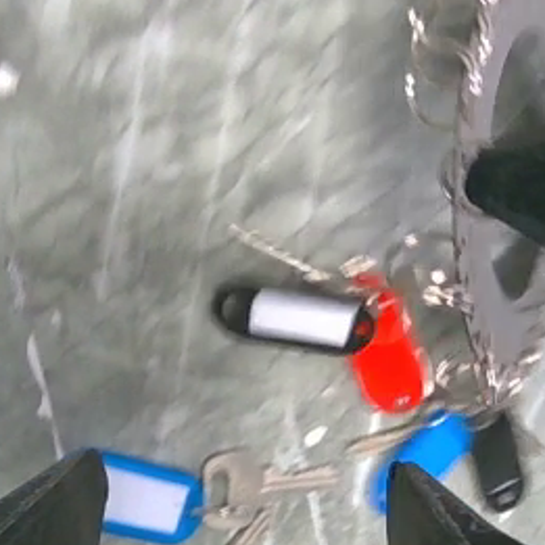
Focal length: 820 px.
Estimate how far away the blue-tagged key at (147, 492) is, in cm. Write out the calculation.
Physical size ~ 2.2 cm
Endpoints: (138, 539), (154, 464)
Size in the image = sqrt((154 - 138)**2 + (539 - 464)**2) = 77 px
Distance from the camera = focal length * physical size / size in the image = 820 * 2.2 / 77 = 23.4 cm
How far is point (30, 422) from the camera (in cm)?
21.9
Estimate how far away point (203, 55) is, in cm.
23.4
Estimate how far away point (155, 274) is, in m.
0.23
